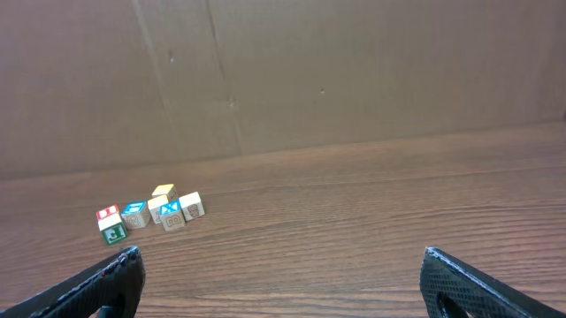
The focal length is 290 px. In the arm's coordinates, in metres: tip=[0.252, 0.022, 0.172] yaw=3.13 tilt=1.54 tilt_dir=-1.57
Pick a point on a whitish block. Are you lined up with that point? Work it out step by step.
Whitish block: at (136, 215)
Spot straight below the gripper: below the picture
Offset right in the picture: about -0.253 m
Offset up in the picture: about 0.283 m
Picture right, in the arm's axes = (cos(yaw), sin(yaw)) = (cos(3.13), sin(3.13)) = (-1.000, 0.012)
Picture up, in the arm's axes = (-sin(yaw), cos(yaw)) = (-0.012, -1.000)
Move = offset right * picture right + offset up * picture up = -0.253 * (-1.000, 0.012) + 0.283 * (-0.012, -1.000) = (0.250, -0.286) m
Target = tip + move = (0.252, 0.022) + (0.250, -0.286) = (0.502, -0.264) m
Distance to move = sqrt(0.250^2 + (-0.286)^2) = 0.380 m
Lined up (within 0.02 m)? 0.380 >= 0.02, so no
